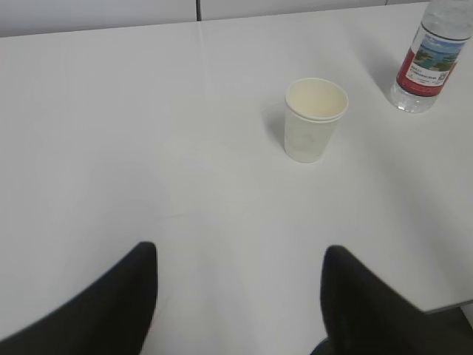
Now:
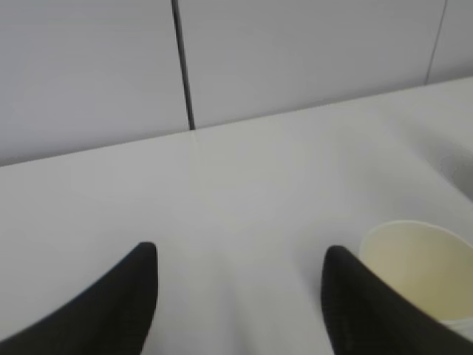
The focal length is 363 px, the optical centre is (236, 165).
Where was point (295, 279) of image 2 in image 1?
[266, 115]
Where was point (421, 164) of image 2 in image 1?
[370, 58]
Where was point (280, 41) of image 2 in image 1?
out of view
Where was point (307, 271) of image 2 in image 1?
[273, 112]
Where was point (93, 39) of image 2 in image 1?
out of view
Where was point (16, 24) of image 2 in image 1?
out of view
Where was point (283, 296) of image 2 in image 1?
[256, 123]
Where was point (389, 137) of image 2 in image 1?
[356, 37]
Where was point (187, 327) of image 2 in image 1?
[199, 131]
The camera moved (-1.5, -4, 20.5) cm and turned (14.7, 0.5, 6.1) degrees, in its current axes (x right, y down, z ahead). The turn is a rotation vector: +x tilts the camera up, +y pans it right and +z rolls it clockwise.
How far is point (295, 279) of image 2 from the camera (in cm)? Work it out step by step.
In image 1: (266, 115)
Lens distortion: small
With the camera's turn undone = (266, 115) rotated by (-14.7, -0.5, -6.1) degrees = (262, 206)
Disparity in y = 206 - 279 = -73 px
Pixels from centre = 206 - 165 = 41 px
Depth = (focal length × move down - pixels from centre × move ahead) / disparity = (363 × (-4) - 41 × 20.5) / (-73) = (-1452 - 840.5) / (-73) = -2292.5 / (-73) = 31.4 cm
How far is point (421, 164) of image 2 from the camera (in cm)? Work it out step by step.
In image 1: (370, 58)
Lens distortion: small
With the camera's turn undone = (370, 58) rotated by (-14.7, -0.5, -6.1) degrees = (354, 141)
Disparity in x = 354 - 421 = -67 px
Pixels from centre = 354 - 236 = 118 px
Depth = (focal length × move right - pixels from centre × move ahead) / disparity = (363 × (-1.5) - 118 × 20.5) / (-67) = (-544.5 - 2419) / (-67) = -2963.5 / (-67) = 44.2 cm
